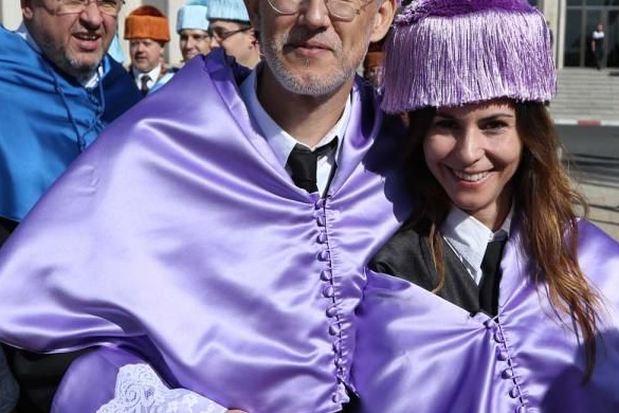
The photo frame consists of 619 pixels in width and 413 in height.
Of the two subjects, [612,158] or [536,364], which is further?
[612,158]

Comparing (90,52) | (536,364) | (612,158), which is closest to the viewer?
(536,364)

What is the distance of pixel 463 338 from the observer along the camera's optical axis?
169 centimetres

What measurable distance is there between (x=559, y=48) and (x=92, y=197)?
3522cm

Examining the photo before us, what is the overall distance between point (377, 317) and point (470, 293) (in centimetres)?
21

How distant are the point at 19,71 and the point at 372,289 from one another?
132 centimetres

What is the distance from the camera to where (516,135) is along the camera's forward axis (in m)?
1.84

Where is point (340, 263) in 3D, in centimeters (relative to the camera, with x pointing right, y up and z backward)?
(6, -11, -178)

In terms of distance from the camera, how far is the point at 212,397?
1.71 m

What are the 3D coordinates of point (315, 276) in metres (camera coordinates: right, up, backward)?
(0.01, -0.14, -1.77)

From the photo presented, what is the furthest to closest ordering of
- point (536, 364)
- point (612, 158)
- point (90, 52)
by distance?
point (612, 158) → point (90, 52) → point (536, 364)

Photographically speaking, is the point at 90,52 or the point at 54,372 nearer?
the point at 54,372

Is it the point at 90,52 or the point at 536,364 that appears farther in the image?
the point at 90,52

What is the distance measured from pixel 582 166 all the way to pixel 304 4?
14.2 m

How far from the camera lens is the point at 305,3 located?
1775 millimetres

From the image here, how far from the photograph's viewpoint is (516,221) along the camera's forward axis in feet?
6.06

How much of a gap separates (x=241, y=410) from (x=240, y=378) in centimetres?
7

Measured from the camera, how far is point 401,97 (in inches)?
72.2

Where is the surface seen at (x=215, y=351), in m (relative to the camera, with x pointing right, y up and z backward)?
(-0.18, -0.27, -1.69)

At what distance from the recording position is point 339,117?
75.4 inches

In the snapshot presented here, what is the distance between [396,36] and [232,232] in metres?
0.55

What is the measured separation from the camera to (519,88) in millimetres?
1773

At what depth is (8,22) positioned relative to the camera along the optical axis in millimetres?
38968
